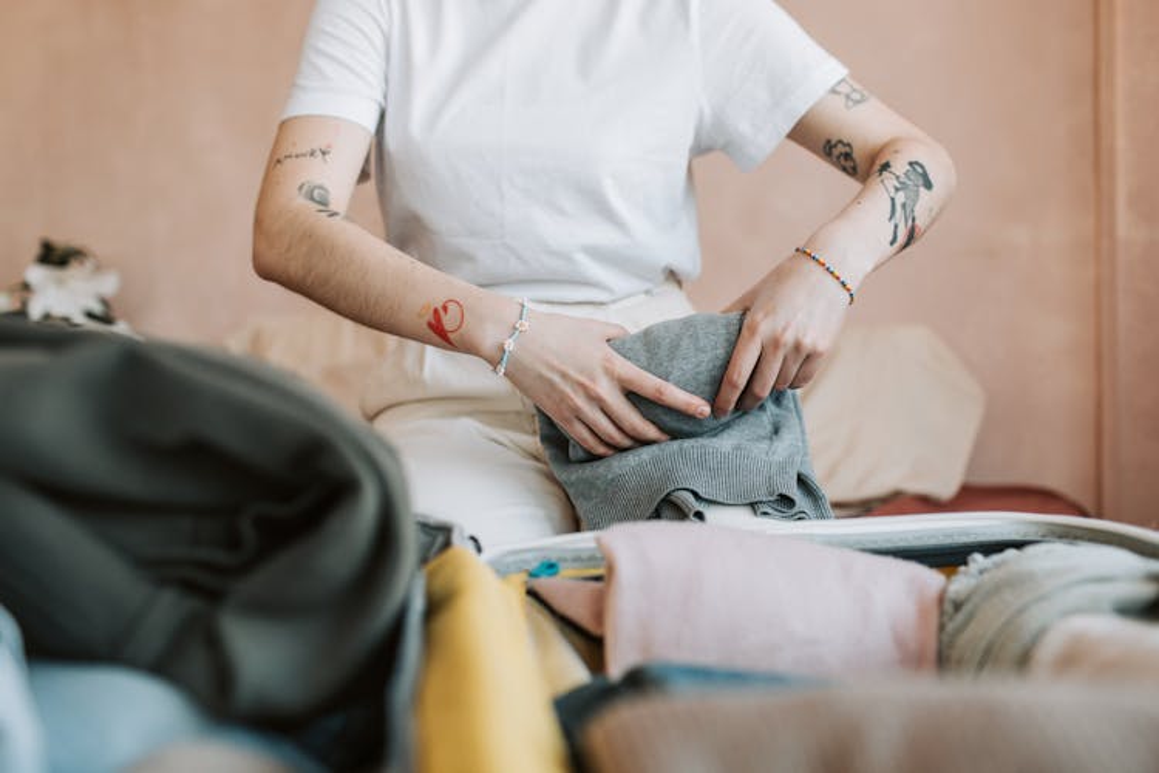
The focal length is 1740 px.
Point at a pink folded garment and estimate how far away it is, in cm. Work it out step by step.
Location: (751, 602)
Endpoints: (532, 586), (937, 617)
Apparent size = sqrt((937 - 532)^2 + (617 - 586)^2) = 406 px
True size: about 23.7 cm
Distance from the camera = focal length * true size / apparent size = 1740 * 23.7 / 406 = 101.6 cm
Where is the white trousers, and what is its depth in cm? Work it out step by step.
Location: (486, 430)
Endpoints: (408, 483), (680, 291)
Apparent size = sqrt((680 - 408)^2 + (483 - 291)^2) = 333 px
True size: about 28.8 cm
Distance from the camera = focal length * true size / apparent size = 1740 * 28.8 / 333 = 150.5 cm
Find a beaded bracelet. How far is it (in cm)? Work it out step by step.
Location: (512, 339)
Endpoints: (498, 374), (526, 299)
Apparent size = sqrt((526 - 498)^2 + (374 - 299)^2) = 80 px
True size: about 6.6 cm
Distance from the camera = focal length * true size / apparent size = 1740 * 6.6 / 80 = 143.6 cm
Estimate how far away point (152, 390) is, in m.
0.903
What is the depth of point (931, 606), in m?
1.017
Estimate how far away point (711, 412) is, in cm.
137.4
